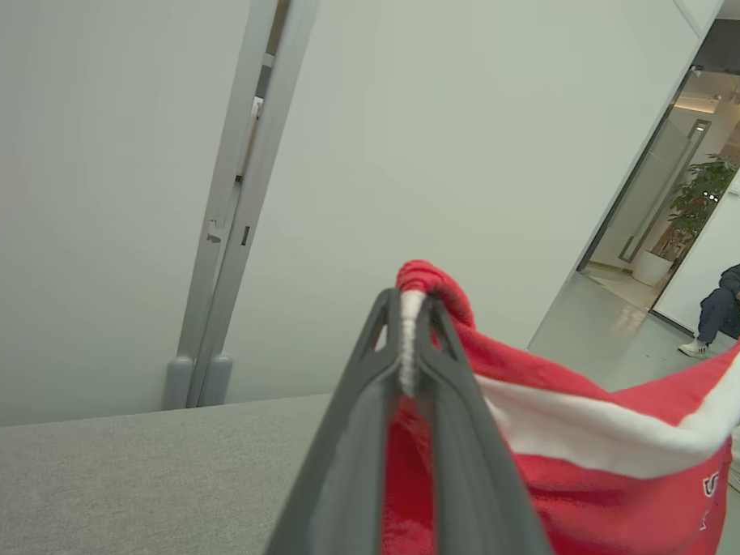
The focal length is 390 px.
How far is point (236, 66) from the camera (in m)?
0.529
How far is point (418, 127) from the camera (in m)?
0.719
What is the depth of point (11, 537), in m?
0.266
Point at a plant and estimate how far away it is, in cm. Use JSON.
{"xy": [698, 193], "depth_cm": 371.1}
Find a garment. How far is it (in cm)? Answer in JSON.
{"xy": [723, 318], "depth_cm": 282.9}
